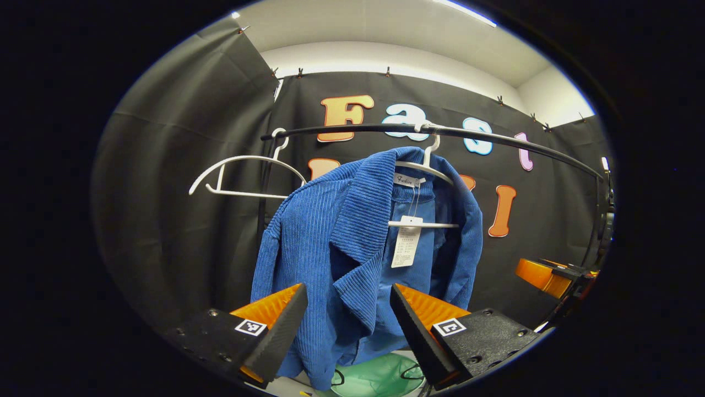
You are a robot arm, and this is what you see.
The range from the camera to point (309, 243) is 0.177m.
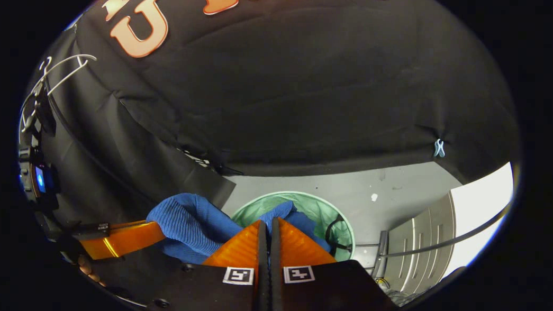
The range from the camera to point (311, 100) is 0.616m.
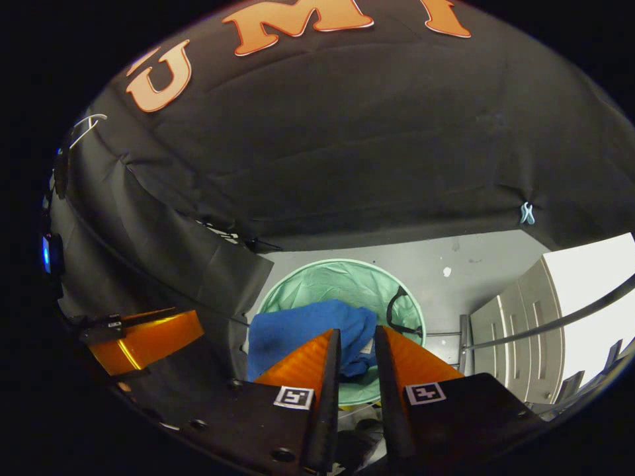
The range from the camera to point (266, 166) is 0.684m.
